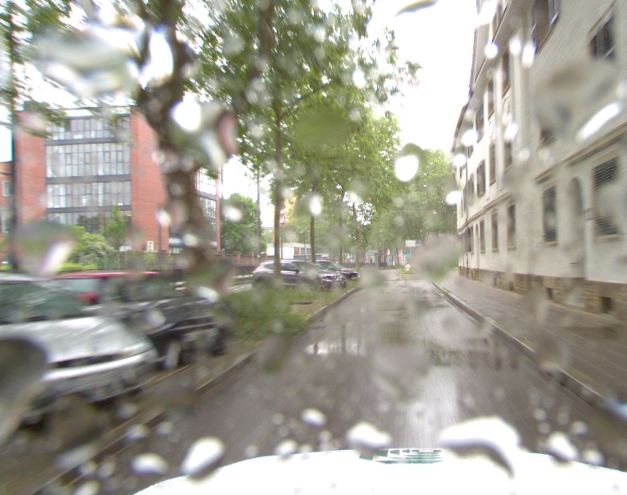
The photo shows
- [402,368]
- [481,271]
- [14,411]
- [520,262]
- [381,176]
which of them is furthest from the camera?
[381,176]

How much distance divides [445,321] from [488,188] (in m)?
12.4

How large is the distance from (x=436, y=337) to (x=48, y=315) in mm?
6981

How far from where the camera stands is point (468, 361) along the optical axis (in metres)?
7.56

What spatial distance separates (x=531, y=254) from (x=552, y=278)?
2.48 meters

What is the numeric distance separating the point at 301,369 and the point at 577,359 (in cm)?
410

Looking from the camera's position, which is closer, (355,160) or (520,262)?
(520,262)

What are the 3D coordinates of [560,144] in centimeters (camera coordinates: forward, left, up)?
(1269, -673, 277)

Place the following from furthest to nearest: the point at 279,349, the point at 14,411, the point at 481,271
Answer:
1. the point at 481,271
2. the point at 279,349
3. the point at 14,411

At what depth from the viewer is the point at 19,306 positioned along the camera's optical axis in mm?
4902

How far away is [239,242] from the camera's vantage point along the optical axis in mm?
78262

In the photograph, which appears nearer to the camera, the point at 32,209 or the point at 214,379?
the point at 214,379

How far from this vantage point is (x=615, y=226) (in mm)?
9324

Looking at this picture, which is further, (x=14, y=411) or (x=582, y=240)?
(x=582, y=240)

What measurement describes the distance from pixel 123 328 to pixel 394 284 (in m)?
64.2

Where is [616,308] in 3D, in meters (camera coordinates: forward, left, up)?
(9.25, -6.17, -1.21)

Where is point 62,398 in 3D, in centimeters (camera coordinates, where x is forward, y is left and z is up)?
(489, 219, -135)

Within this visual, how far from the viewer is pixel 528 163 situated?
1578cm

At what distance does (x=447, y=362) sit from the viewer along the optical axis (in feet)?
24.8

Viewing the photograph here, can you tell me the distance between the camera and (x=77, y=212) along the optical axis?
185 ft

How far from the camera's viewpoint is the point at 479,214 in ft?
85.3

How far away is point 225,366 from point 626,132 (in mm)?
8274

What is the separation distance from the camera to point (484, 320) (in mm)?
11175
